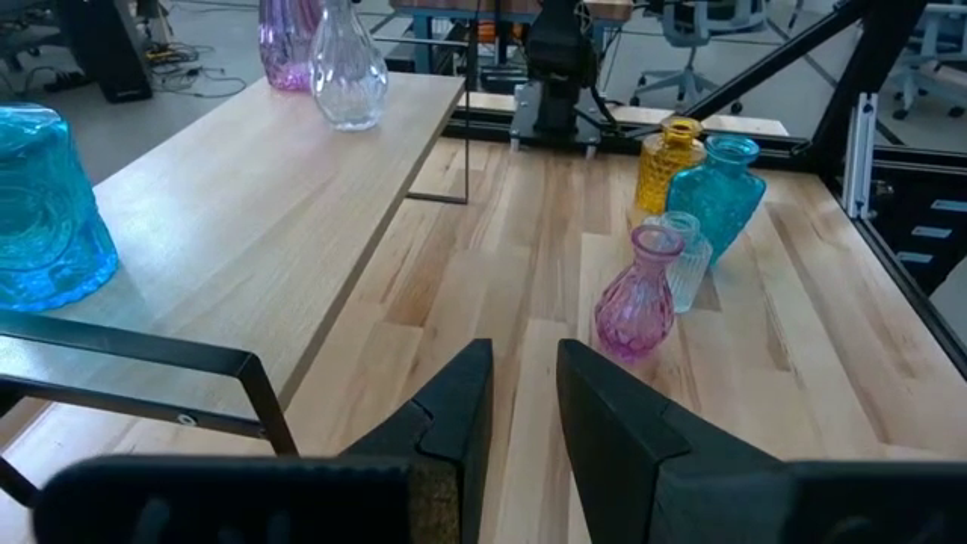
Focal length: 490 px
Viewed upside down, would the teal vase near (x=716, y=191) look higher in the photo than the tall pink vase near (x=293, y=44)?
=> Yes.
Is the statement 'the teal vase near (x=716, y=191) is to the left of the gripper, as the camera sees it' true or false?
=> False.
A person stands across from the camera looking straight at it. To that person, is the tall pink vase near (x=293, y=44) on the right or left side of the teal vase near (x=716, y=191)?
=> Right.
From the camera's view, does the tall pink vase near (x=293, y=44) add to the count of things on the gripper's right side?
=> No.
